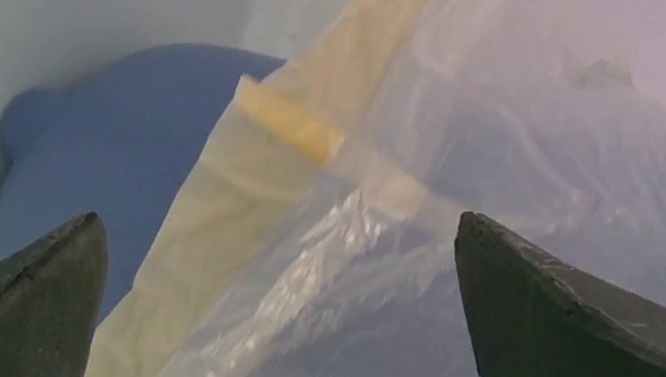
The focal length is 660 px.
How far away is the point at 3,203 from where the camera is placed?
0.834ft

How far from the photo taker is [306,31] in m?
0.526

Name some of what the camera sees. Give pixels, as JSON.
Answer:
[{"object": "bag", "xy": [430, 282]}]

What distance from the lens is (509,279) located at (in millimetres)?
115

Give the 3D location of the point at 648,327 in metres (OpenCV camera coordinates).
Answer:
(0.039, 0.017, 0.086)

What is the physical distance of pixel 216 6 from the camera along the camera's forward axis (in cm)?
38.8

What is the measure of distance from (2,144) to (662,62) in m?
0.808

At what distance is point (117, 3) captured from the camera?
0.303 m

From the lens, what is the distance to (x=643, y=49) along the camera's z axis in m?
0.847

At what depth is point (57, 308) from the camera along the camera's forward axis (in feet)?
0.371

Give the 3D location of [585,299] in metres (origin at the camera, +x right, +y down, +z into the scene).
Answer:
(0.035, 0.015, 0.096)

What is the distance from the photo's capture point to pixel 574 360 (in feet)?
0.299
